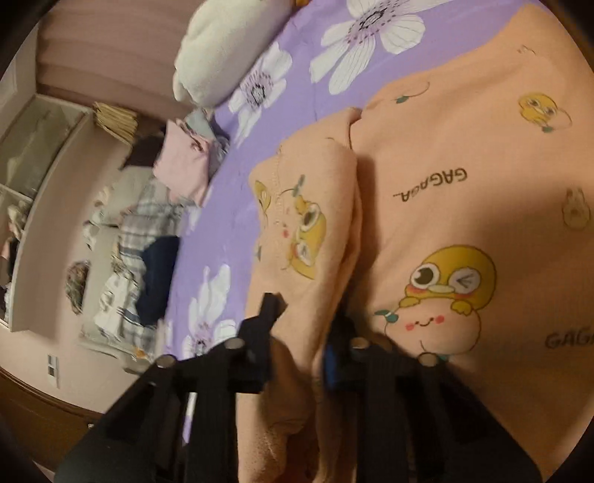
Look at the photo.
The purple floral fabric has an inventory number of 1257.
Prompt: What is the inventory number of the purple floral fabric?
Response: The inventory number of the purple floral fabric is 1257.

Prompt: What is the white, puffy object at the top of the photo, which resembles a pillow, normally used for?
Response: Resting one's head

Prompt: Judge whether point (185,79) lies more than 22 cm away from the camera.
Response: Yes

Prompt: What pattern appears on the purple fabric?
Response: The purple fabric is decorated with large white flowers.

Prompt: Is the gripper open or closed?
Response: The gripper is partly closed, with its fingers pinching a fold of fabric.

